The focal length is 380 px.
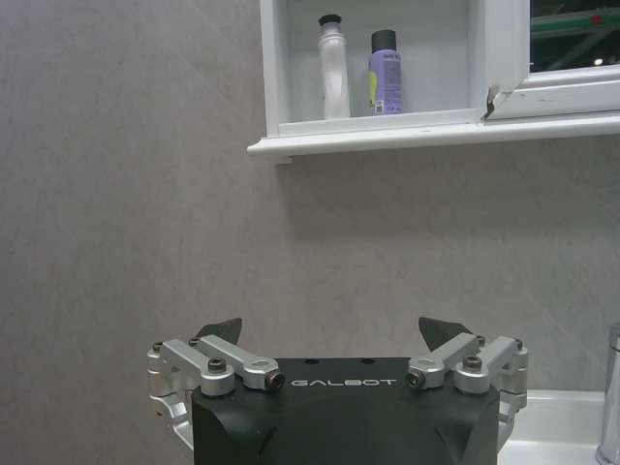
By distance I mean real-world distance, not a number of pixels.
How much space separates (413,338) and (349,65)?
0.423 metres

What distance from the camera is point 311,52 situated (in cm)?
56.9

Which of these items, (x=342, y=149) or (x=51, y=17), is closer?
(x=342, y=149)

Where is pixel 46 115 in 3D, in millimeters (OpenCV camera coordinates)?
(-457, -209, 646)

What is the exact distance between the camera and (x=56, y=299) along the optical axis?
677mm

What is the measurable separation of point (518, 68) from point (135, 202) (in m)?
0.586

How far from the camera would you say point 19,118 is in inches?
25.72

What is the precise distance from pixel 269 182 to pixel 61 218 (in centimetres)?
38.2

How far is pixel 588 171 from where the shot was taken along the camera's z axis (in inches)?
20.44

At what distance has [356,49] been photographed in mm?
558

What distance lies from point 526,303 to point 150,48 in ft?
2.299

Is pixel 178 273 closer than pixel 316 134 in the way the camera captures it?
No

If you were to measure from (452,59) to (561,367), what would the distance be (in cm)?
47.3

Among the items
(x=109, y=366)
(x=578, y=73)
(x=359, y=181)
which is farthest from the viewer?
(x=109, y=366)

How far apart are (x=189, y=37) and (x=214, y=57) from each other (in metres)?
0.054

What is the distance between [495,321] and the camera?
55.8 cm

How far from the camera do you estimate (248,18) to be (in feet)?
1.899

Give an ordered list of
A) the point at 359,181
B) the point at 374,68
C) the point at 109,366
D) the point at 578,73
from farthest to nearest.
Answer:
1. the point at 109,366
2. the point at 359,181
3. the point at 374,68
4. the point at 578,73

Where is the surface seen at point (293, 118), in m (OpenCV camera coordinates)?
(-0.028, -0.177, 0.567)

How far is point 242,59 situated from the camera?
1.921 ft

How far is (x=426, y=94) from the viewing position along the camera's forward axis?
0.550 metres

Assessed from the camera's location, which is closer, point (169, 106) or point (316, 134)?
point (316, 134)

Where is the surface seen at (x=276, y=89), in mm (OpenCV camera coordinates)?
(-46, -191, 492)
